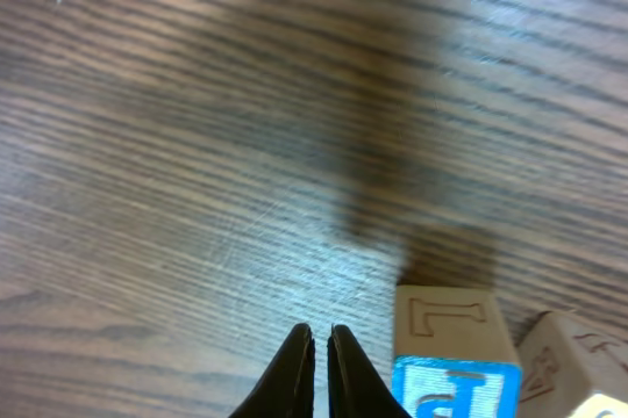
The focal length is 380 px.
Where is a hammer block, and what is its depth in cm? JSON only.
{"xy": [457, 369], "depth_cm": 8.8}
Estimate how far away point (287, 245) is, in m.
0.121
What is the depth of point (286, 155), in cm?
10.9
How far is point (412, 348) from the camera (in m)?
0.091
